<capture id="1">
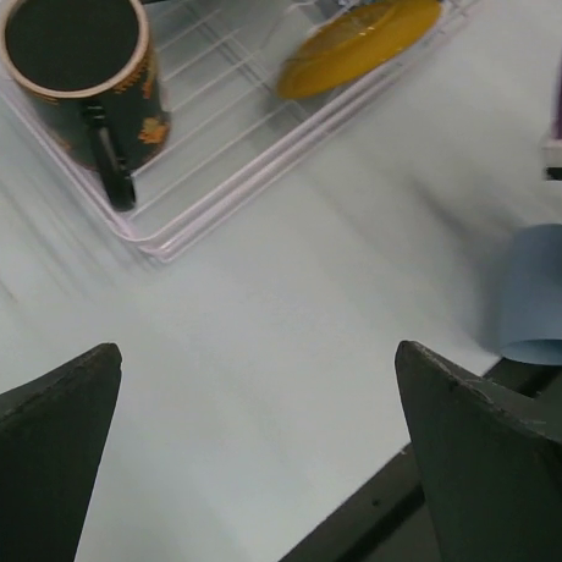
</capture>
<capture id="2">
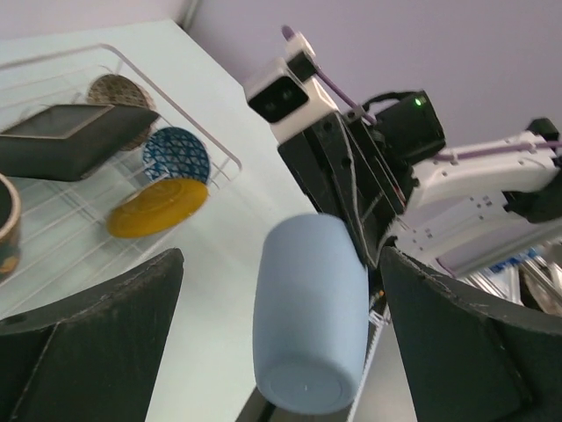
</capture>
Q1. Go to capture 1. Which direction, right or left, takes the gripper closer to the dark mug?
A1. left

